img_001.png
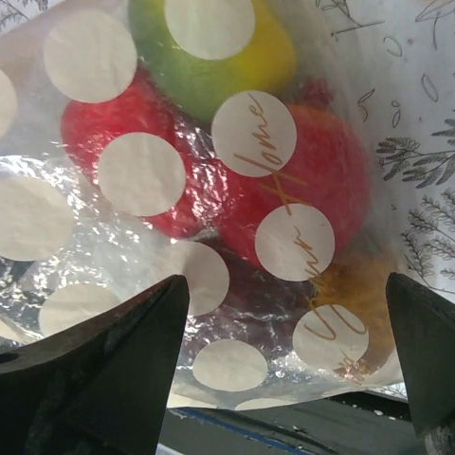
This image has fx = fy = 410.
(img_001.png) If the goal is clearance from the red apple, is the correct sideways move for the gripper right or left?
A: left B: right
B: right
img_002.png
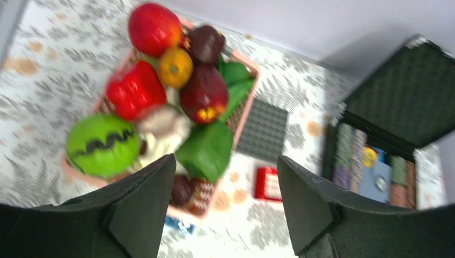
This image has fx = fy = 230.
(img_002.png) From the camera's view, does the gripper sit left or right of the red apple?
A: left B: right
B: right
